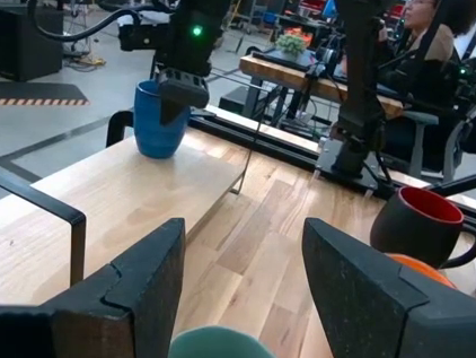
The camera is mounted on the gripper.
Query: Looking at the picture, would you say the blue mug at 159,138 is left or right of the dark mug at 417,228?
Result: Left.
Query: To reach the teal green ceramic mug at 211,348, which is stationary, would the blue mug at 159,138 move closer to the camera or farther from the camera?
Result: Closer.
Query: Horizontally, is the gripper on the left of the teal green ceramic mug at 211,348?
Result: No.
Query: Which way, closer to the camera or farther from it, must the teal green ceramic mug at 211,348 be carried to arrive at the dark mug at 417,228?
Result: Farther.
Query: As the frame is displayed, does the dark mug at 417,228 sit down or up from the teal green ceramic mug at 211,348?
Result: Up.
